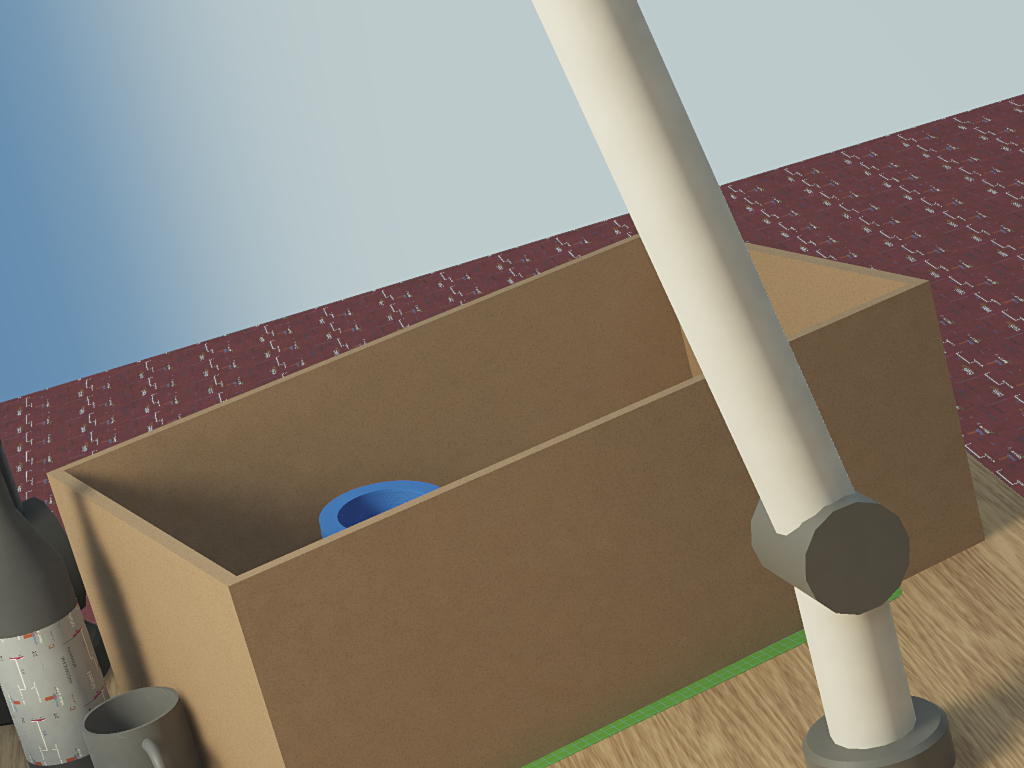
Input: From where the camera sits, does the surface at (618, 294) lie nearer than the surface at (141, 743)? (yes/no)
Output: no
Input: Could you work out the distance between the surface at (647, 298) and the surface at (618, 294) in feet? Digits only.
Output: 0.1
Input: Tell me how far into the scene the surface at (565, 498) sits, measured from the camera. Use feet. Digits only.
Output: 6.1
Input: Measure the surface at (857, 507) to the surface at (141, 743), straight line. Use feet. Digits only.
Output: 2.0
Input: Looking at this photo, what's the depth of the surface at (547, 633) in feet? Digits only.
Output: 6.1
